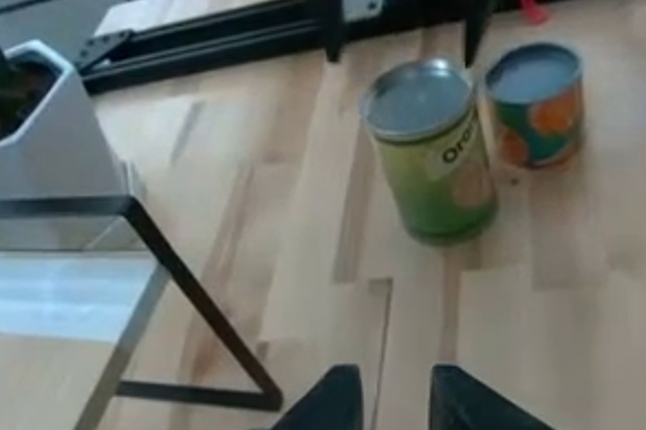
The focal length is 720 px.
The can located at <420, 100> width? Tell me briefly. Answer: Somewhere near 0.060 m.
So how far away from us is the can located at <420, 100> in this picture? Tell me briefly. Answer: Close to 0.413 m.
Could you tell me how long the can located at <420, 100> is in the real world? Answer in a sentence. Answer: I'd say 0.112 m.
